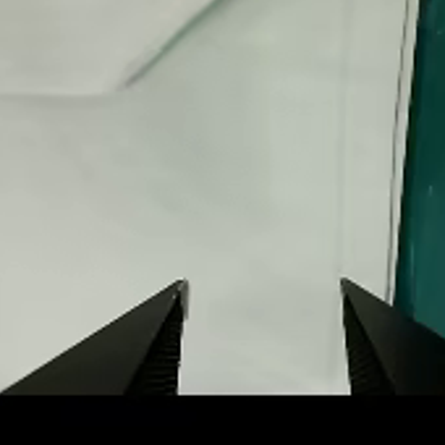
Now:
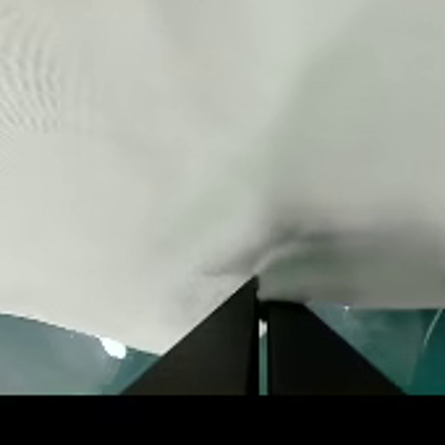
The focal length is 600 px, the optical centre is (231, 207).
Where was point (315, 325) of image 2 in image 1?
on the gripper
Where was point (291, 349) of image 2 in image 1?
on the gripper
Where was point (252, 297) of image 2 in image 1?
on the gripper
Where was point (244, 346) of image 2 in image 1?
on the gripper
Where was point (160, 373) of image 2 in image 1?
on the gripper
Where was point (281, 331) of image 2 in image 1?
on the gripper
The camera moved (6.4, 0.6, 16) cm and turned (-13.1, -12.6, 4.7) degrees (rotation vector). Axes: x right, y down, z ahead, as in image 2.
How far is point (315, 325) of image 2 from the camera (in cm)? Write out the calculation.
In image 1: it moves with the camera, so can't triangulate
Estimated depth ≈ 13.1 cm
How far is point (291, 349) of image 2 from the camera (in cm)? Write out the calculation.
In image 1: it moves with the camera, so can't triangulate
Estimated depth ≈ 12.1 cm
